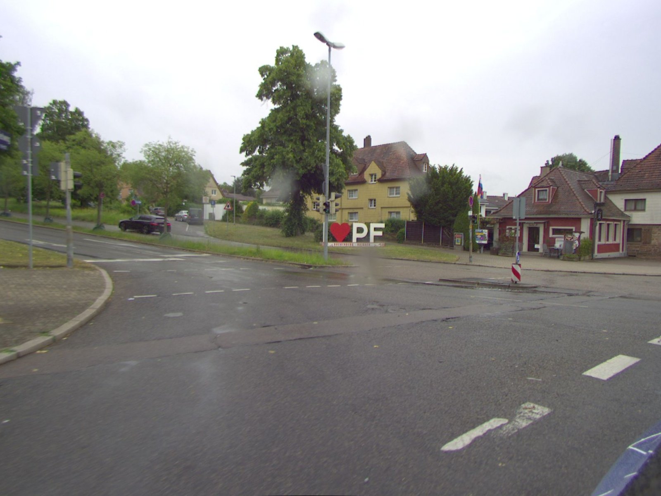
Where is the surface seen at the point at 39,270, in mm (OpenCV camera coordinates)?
(-7952, 595, 10837)

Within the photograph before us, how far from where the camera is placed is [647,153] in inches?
1523

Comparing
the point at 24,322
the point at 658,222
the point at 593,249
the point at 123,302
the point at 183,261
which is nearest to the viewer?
the point at 24,322

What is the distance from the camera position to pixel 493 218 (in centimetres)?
3466

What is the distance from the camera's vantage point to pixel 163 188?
84.7 ft

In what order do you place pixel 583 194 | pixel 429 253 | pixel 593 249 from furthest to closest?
pixel 583 194 → pixel 593 249 → pixel 429 253

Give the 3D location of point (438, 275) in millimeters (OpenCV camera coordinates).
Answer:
(4333, 1068, 16817)

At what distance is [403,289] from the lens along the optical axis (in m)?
12.3

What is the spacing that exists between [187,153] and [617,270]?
85.1ft

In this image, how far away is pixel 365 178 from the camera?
47.7 metres

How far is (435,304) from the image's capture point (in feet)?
31.6

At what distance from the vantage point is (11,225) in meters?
29.0

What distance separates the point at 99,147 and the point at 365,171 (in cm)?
2861

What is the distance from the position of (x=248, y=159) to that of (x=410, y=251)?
55.5 ft

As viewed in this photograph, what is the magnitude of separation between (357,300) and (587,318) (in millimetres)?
4727

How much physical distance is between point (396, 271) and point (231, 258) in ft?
25.8

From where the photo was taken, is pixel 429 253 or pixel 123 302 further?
pixel 429 253

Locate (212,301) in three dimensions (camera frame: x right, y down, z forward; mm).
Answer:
(-2551, 1103, 8772)

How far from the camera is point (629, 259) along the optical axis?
31.1m

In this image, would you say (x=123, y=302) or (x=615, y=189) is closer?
(x=123, y=302)

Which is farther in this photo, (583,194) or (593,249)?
(583,194)

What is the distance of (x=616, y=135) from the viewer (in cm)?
4148

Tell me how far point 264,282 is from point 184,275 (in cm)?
260
